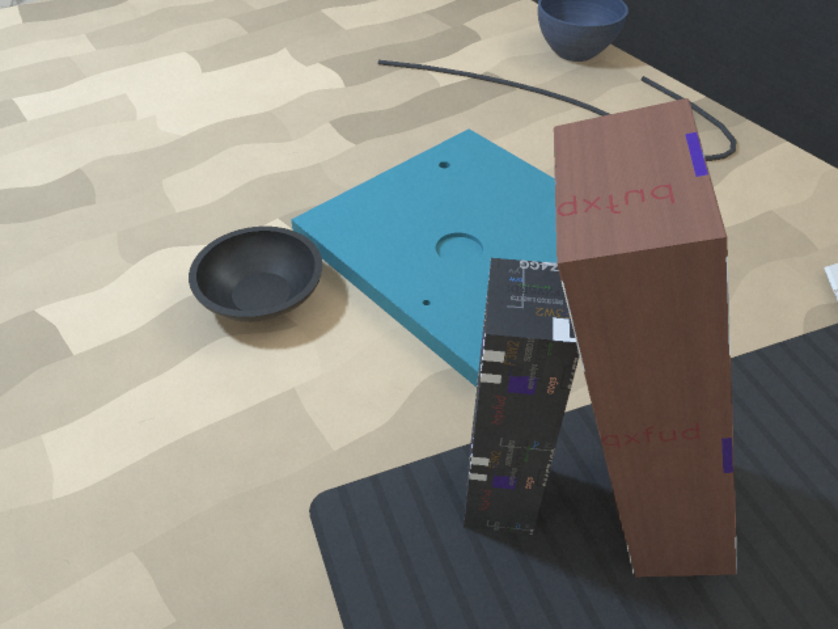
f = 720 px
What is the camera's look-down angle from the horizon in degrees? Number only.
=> 46
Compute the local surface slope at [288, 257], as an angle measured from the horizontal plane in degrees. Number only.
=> 45
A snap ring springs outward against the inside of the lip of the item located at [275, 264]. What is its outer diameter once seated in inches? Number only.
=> 2.9
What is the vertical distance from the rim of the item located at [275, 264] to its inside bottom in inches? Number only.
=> 0.8
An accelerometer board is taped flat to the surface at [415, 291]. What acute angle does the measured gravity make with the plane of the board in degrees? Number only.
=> 90
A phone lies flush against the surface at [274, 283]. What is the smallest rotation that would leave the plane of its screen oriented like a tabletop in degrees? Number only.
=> 0
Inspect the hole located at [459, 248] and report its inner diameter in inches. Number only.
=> 1.3
